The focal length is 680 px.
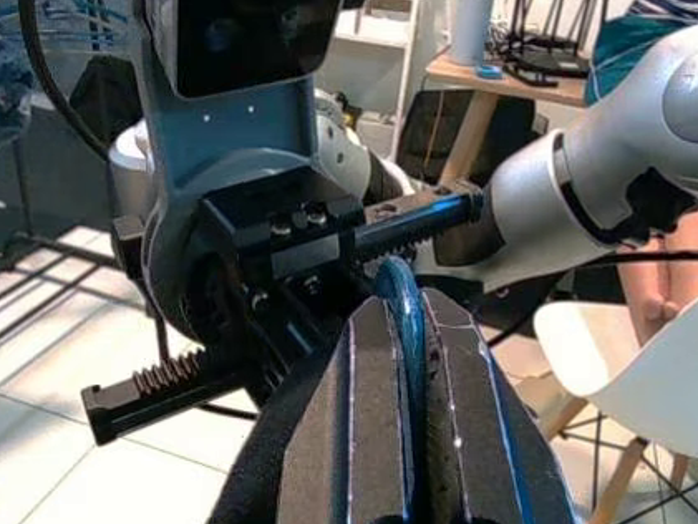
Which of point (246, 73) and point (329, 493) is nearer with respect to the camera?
point (329, 493)

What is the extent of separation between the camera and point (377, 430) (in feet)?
0.238

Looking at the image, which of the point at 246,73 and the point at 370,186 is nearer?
the point at 246,73

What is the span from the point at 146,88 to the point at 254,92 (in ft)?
0.098

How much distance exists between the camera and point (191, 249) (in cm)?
19.9

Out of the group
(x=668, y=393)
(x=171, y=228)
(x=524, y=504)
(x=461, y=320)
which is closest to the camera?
(x=524, y=504)

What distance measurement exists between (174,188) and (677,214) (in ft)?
0.705

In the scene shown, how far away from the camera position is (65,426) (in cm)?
128.8

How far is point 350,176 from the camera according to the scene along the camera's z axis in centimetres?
33.6

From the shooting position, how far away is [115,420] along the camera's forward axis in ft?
0.607

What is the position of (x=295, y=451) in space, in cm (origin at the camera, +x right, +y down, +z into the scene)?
(-0.6, 2.1, 7.5)

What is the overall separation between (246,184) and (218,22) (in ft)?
0.168

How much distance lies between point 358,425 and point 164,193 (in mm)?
135

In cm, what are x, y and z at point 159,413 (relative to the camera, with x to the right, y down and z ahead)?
(-5.3, 4.2, 19.1)

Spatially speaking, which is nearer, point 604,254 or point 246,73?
point 246,73

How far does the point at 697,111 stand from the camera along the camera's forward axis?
25.5cm

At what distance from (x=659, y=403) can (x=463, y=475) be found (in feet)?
2.984

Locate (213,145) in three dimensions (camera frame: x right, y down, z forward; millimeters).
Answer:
(-39, -34, 192)

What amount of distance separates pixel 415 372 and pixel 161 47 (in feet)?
0.370

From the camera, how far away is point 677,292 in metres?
1.020

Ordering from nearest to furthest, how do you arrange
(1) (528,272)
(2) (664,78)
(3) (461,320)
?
(3) (461,320) → (2) (664,78) → (1) (528,272)

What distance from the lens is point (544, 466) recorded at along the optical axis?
0.071 meters

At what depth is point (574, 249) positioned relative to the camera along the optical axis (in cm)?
31.5
